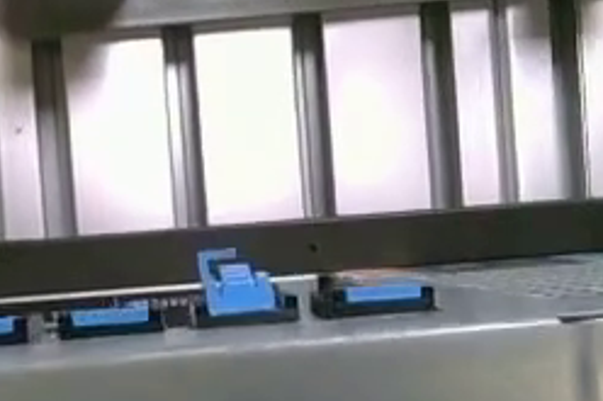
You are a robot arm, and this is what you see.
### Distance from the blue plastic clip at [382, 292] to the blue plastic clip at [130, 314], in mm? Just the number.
38

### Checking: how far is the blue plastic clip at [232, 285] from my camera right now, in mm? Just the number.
155

